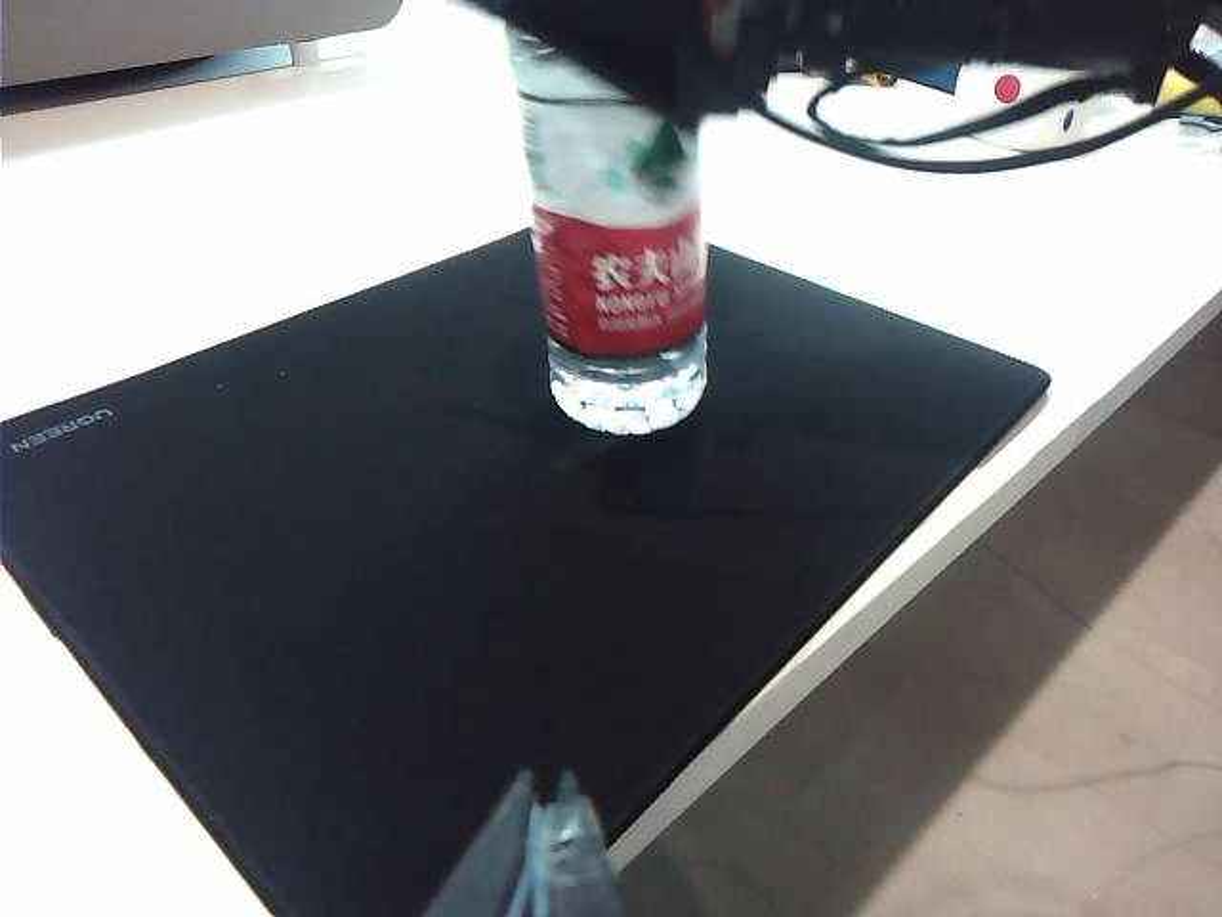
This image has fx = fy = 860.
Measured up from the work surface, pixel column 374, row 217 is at 0.0 in.
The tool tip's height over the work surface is 4.6 in.
